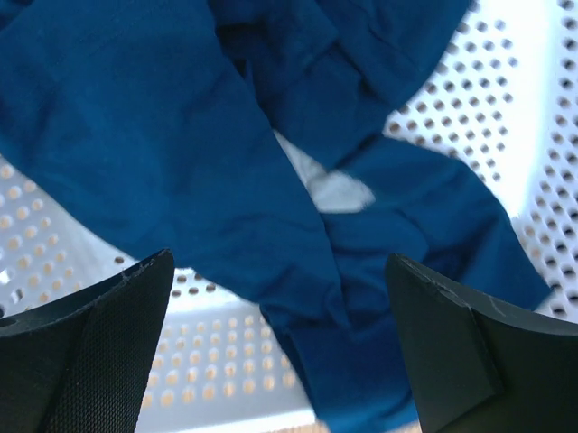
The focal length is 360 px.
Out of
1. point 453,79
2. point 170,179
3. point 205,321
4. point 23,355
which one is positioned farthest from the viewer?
point 205,321

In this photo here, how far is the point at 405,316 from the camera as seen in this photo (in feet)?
0.422

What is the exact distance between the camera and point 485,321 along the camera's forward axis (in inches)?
3.11

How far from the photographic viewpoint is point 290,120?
18.5 centimetres

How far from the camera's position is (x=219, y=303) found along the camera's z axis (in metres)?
0.248

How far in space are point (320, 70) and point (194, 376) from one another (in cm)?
18.6

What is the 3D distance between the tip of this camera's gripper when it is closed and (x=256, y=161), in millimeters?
58

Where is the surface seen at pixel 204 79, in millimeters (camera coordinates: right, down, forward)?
(-38, -61, 156)

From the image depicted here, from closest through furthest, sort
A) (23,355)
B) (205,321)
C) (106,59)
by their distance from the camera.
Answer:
1. (23,355)
2. (106,59)
3. (205,321)

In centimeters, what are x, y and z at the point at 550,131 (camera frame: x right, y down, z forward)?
(16.9, -5.7, 22.8)

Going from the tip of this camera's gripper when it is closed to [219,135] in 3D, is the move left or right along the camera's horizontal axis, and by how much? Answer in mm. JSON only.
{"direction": "left", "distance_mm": 30}

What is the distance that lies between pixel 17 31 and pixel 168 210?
0.319 feet

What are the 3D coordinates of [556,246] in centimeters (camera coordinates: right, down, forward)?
(17.8, 1.9, 23.3)

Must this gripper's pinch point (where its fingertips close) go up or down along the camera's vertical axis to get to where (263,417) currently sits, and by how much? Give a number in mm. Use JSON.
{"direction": "down", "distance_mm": 88}

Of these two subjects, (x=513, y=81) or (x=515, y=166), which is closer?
(x=513, y=81)

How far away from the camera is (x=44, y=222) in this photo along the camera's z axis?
197 millimetres

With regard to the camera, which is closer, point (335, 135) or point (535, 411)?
point (535, 411)

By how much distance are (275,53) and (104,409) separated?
0.158 m

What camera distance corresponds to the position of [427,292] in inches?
4.28

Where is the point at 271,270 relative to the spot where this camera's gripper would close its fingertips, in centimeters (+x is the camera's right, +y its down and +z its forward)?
(-0.9, 1.6, 8.4)

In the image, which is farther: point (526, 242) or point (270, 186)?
point (526, 242)

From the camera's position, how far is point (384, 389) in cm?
19.3

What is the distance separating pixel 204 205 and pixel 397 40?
13.4cm

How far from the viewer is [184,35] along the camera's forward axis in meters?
0.147

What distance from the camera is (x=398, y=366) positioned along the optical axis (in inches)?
7.98

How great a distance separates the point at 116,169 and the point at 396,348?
0.186 meters

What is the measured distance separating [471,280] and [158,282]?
19.3 cm
